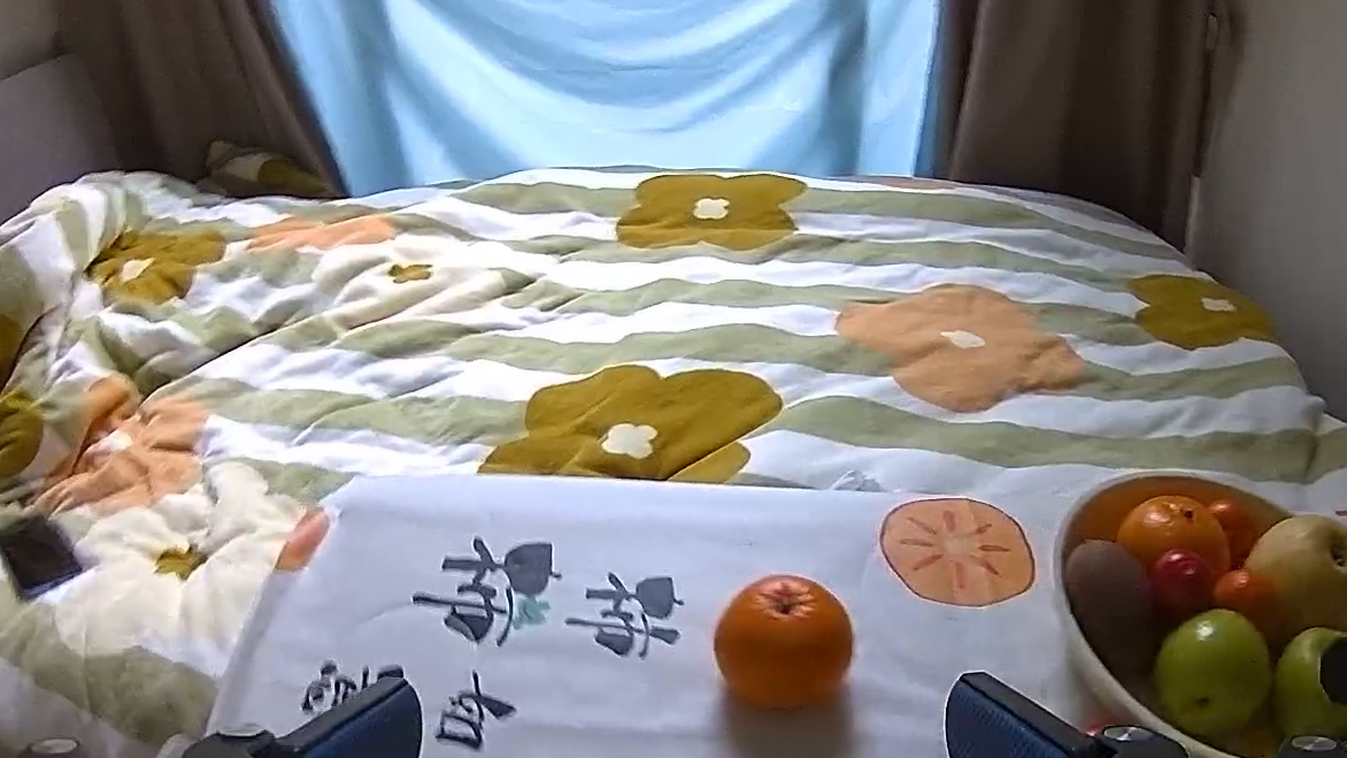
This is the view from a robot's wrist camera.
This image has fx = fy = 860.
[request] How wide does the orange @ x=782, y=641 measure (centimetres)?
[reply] 5.9 centimetres
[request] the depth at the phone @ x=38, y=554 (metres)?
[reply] 0.697 metres
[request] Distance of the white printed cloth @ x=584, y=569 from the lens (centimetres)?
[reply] 42.6 centimetres
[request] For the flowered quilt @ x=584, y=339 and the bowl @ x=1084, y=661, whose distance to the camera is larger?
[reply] the flowered quilt
